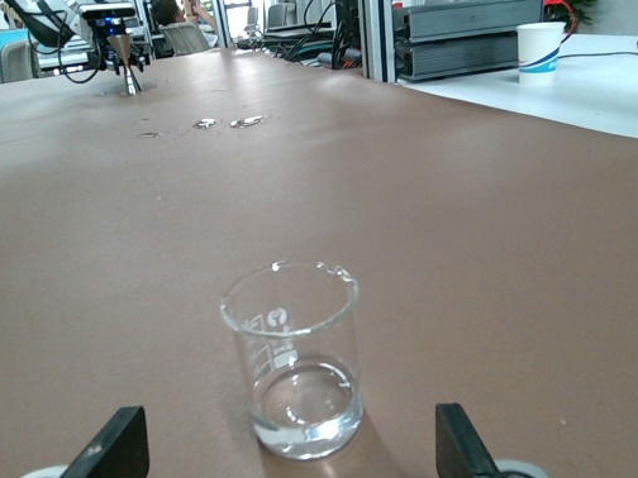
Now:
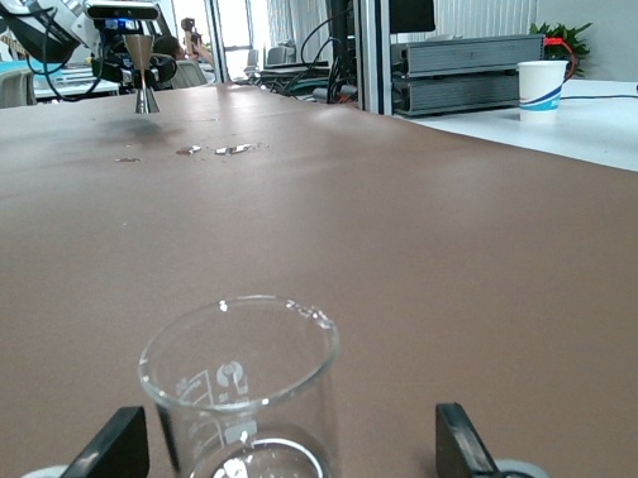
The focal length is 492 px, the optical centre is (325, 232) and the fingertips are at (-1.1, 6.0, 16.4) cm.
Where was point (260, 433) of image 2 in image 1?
[300, 360]
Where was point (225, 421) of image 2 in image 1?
[275, 350]
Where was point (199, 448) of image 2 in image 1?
[257, 370]
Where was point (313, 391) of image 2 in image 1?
[342, 328]
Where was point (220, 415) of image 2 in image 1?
[274, 342]
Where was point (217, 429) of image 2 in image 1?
[268, 357]
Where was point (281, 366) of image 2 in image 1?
[315, 310]
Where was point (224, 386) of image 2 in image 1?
[273, 326]
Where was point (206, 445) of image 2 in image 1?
[262, 369]
